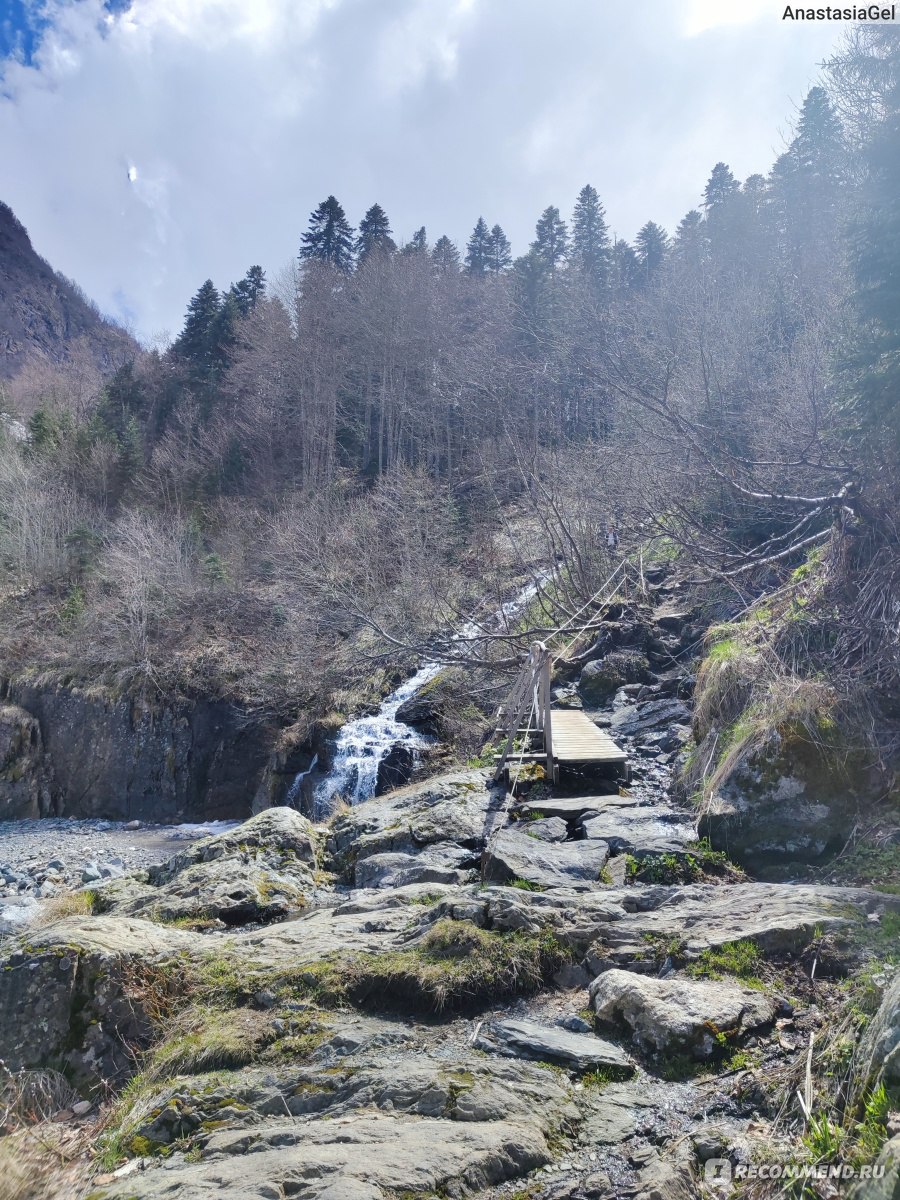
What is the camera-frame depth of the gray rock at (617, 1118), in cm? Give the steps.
Edges: (589, 1103), (656, 1103)
Actual span across the view ≈ 27.8 cm
Span in pixels = 656 - 589 = 67 px
Focal length ≈ 760 px
Distance = focal length * actual span / span in pixels = 760 * 27.8 / 67 = 315.3 cm
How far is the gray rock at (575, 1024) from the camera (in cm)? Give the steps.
Edges: (558, 1018), (592, 1031)
Actual span across the view ≈ 18.3 cm
Span in pixels = sqrt((592 - 558)^2 + (1031 - 1018)^2) = 36 px
Distance = focal length * actual span / span in pixels = 760 * 18.3 / 36 = 386.3 cm
